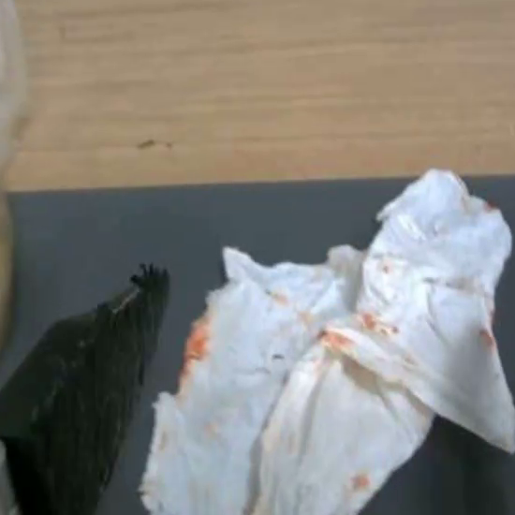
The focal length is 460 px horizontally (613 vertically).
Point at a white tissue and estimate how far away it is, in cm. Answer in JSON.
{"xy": [248, 484], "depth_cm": 12.0}
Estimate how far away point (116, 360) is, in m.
0.099
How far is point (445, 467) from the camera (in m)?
0.132
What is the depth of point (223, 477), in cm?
12.1
